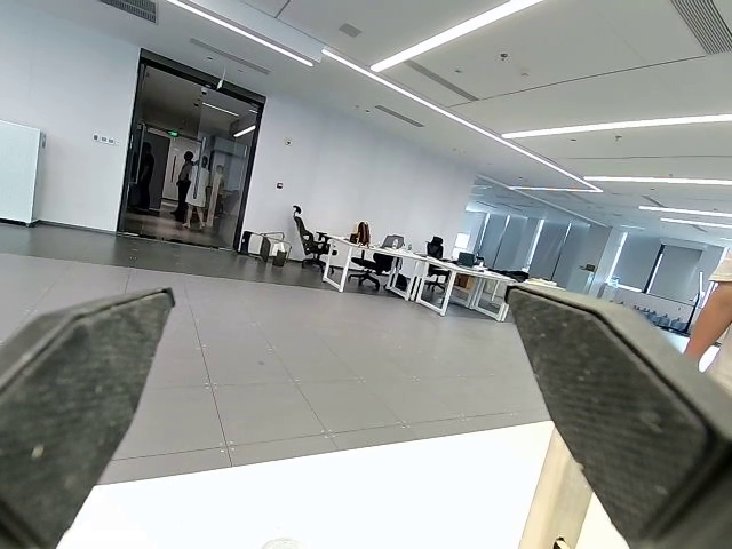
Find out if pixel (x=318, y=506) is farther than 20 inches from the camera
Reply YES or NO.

NO

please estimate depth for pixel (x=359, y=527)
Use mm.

369

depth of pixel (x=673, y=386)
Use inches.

2.4

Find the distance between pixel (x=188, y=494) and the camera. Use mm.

355

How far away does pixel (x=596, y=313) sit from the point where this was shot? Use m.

0.071

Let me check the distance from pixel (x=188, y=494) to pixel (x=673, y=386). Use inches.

16.6

